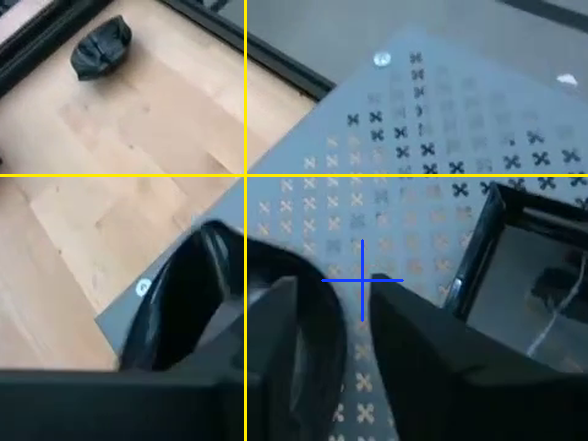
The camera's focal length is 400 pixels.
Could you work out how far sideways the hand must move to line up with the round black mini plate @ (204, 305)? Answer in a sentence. I'd say 4.5 cm to the left.
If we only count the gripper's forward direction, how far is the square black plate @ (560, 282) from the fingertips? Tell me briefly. Approx. 1.7 cm.
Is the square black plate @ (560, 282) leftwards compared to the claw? no
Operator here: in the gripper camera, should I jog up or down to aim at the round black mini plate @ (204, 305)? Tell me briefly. Should be down.
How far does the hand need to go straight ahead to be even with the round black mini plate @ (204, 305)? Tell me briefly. Around 3.9 cm to go.
